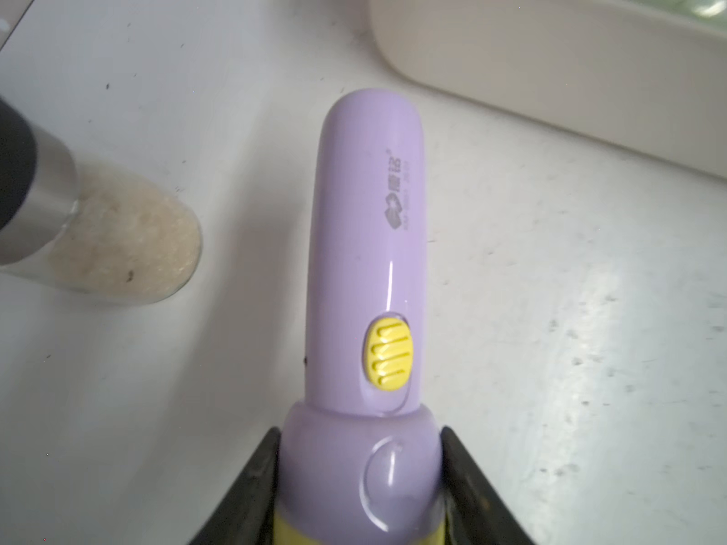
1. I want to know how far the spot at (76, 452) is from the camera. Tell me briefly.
16.6 cm from the camera.
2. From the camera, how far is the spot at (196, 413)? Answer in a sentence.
The depth is 16.8 cm.
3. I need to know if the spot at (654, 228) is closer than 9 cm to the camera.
No.
